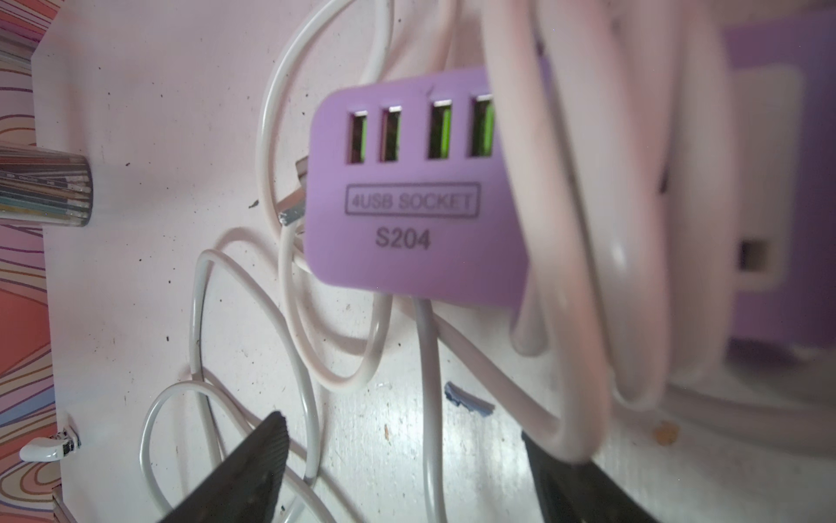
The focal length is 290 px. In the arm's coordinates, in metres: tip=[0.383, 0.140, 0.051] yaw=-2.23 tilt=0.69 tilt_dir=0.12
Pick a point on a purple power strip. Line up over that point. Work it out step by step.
Purple power strip: pixel (413, 227)
Spot straight below the gripper: (451, 383)
Gap right in the image ≈ 0.012 m (measured in the arm's xy plane; from this camera angle, the point appears left of the landing spot)
Gap up in the image ≈ 0.058 m
Image right, in the arm's axes = (cos(yaw), sin(yaw)) = (cos(-2.23), sin(-2.23)) = (-0.612, -0.790)
Image up, in the arm's axes = (-sin(yaw), cos(yaw)) = (0.790, -0.612)
Move = gap right × image right + gap up × image up = 0.012 × (-0.612, -0.790) + 0.058 × (0.790, -0.612) = (0.038, -0.045) m
Goal = tip + move = (0.383, 0.140) + (0.038, -0.045) = (0.421, 0.095) m
Distance to move = √(0.038² + (-0.045)²) = 0.059 m
Lined up already (within 0.02 m)? 0.059 ≥ 0.02, so no
